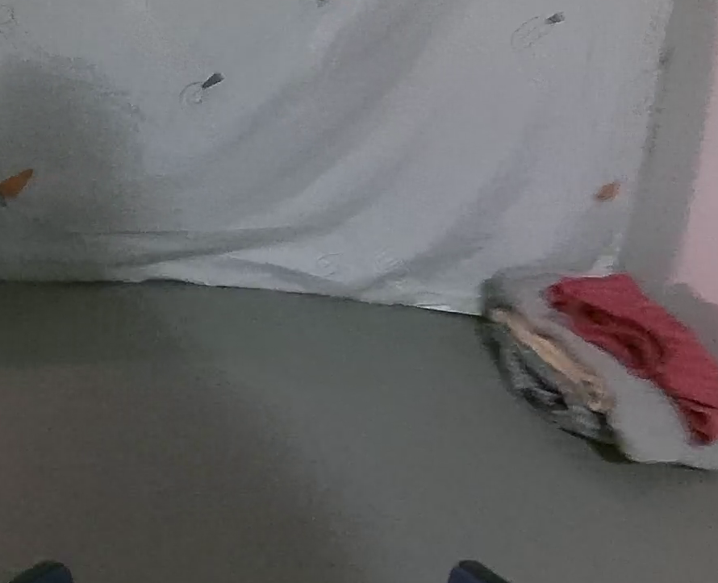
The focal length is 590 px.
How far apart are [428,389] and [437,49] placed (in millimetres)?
429

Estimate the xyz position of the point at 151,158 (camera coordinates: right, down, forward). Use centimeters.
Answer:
(-25.8, -17.8, 73.4)

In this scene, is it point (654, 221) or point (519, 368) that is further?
point (654, 221)

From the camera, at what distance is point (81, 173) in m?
0.727

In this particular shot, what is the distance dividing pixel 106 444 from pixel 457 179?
55.2 centimetres

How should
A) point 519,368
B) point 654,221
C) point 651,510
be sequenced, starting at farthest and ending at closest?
point 654,221 → point 519,368 → point 651,510

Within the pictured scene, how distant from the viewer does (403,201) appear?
2.636 feet

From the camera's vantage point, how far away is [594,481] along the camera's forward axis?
21.13 inches

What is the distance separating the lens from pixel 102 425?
0.505 metres

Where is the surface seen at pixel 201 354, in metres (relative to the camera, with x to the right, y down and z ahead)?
(-0.170, 0.067, 0.640)

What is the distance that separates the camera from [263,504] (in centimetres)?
44.8

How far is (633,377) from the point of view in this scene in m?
0.564

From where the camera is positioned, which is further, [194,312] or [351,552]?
[194,312]

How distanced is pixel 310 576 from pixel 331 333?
0.372m

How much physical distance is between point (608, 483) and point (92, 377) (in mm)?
530

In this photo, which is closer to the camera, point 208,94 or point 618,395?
point 618,395

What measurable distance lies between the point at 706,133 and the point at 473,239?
14.93 inches

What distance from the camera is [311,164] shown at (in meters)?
0.770

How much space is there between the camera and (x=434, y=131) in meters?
0.775

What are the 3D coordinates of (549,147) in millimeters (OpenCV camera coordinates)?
(267, -207, 803)

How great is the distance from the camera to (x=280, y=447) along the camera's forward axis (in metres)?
0.516

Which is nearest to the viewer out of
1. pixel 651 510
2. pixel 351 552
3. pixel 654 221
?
pixel 351 552

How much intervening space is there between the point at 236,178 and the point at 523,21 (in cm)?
43.8
